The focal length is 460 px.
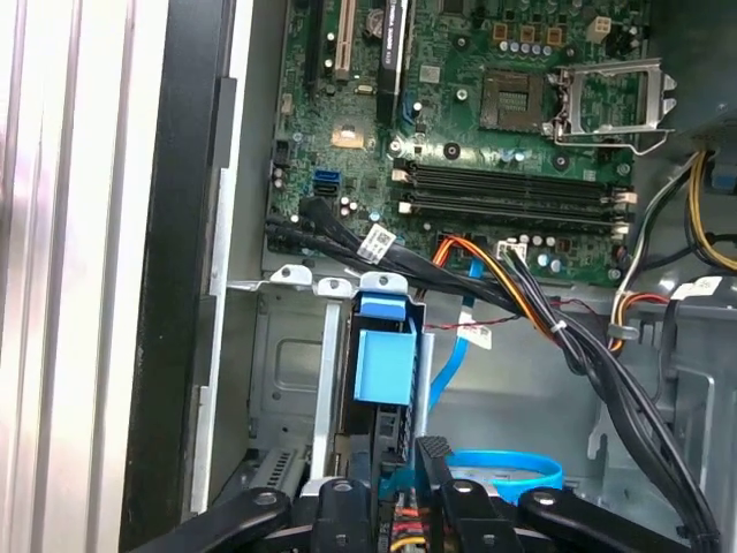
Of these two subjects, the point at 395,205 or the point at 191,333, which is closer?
the point at 191,333

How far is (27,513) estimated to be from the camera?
0.330 m

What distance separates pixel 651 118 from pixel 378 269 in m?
0.201

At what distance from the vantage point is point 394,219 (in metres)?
0.309

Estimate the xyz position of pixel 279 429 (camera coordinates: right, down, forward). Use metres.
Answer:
(-0.062, 0.105, 0.324)

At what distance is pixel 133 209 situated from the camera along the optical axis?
0.330 metres

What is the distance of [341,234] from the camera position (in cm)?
24.9

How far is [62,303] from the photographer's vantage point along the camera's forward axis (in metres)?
0.330

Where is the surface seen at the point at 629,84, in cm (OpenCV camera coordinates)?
(17.9, -13.4, 30.6)

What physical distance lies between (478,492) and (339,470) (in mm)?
76

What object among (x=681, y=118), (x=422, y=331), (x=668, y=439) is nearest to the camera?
(x=422, y=331)

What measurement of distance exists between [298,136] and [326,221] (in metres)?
0.086

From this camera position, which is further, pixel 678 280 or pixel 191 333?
pixel 678 280

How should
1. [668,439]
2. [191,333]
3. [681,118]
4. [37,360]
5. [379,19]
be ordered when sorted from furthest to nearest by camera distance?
[37,360], [379,19], [681,118], [668,439], [191,333]

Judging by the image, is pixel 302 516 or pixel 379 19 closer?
pixel 302 516

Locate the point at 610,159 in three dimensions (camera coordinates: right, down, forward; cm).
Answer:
(16.5, -8.2, 30.5)

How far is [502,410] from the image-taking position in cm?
32.8

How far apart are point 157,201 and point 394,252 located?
124mm

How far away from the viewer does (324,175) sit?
0.999ft

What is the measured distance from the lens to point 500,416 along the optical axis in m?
0.328

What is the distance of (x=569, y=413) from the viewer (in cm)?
32.8

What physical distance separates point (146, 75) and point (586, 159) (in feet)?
1.045

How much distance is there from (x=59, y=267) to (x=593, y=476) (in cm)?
41.6
